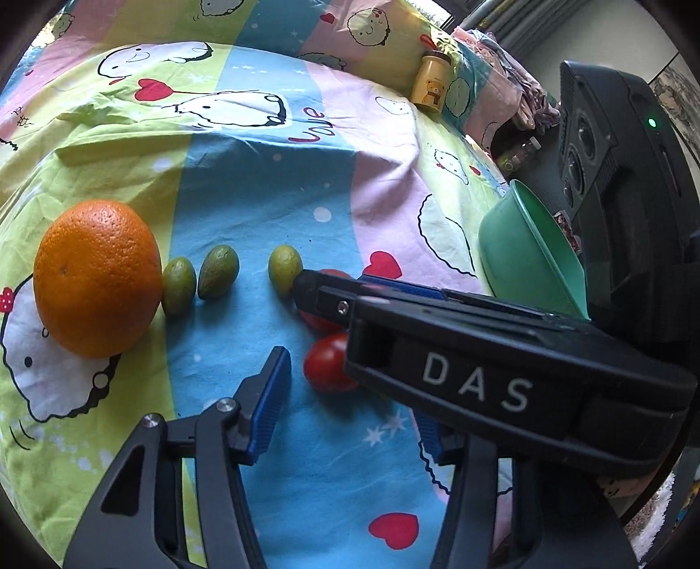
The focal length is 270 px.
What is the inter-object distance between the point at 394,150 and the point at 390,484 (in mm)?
257

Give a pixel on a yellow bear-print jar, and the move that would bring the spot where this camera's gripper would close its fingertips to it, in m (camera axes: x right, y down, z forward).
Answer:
[431,83], offset (0.153, -0.422, 0.258)

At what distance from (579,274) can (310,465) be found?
1.280 ft

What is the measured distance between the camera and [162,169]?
0.11 m

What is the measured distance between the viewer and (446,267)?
17.7 cm

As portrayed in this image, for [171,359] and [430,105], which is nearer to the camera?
[171,359]

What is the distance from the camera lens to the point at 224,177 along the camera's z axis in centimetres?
13.3

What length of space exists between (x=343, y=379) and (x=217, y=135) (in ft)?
0.49

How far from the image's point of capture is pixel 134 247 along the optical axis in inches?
2.76

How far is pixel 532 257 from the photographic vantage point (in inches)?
7.31

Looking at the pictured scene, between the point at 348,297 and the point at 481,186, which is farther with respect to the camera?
the point at 481,186

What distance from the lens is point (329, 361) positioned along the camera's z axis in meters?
0.11

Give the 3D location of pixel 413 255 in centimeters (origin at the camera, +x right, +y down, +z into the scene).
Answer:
(4.2, -2.1, 18.0)

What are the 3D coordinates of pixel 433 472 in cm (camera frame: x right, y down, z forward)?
(4.7, 10.7, 12.2)

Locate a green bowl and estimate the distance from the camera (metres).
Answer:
[525,258], 0.193 metres

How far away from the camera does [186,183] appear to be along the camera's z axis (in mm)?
120

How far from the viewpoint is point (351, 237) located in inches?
7.01

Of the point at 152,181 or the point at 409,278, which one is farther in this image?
the point at 409,278

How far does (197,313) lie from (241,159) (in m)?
0.09
